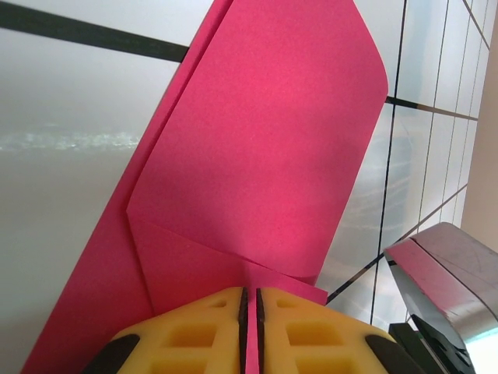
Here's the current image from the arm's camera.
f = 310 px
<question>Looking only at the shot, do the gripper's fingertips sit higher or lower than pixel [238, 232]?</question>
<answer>lower</answer>
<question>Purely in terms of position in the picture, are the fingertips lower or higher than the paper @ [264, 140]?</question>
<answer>lower</answer>
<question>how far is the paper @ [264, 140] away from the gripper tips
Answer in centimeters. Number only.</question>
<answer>5</answer>
